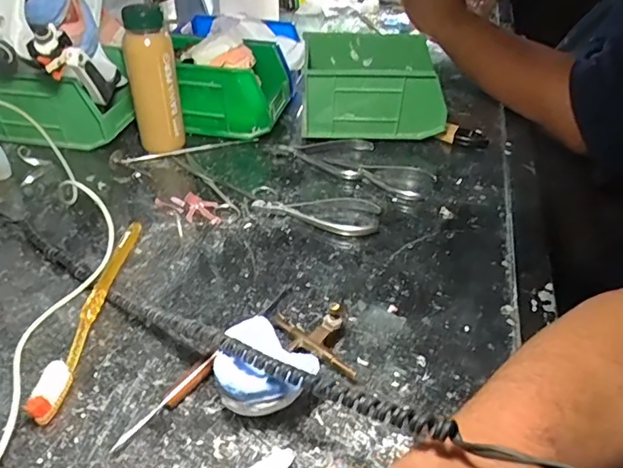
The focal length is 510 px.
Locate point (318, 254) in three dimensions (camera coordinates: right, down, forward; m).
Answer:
(0.007, 0.018, 0.454)

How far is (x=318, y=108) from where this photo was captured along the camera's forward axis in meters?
0.58

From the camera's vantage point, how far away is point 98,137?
578 mm

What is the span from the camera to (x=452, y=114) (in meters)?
0.70

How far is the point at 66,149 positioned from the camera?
1.940ft

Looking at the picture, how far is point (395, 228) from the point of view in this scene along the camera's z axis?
0.48 metres

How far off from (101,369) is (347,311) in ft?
0.60

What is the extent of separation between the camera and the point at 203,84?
0.59 m

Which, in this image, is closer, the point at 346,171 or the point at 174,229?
the point at 174,229

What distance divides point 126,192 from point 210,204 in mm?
96

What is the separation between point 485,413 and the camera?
0.26 m

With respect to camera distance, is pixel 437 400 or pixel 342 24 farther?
pixel 342 24

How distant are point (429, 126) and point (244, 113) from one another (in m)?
0.22

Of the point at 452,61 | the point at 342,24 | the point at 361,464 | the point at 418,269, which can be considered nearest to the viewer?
the point at 361,464

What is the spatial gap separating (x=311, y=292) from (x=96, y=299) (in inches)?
6.52

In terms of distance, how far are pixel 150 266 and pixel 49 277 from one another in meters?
0.08

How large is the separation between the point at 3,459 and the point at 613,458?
13.26 inches

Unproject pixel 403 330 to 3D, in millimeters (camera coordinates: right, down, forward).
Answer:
(70, 73, 382)

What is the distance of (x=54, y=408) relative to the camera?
318 millimetres

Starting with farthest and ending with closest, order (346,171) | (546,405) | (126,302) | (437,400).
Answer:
1. (346,171)
2. (126,302)
3. (437,400)
4. (546,405)

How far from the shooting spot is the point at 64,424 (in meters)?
0.32

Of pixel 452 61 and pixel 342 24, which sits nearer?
pixel 452 61

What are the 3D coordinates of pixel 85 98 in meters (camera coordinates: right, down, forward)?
(-0.243, -0.146, 0.547)
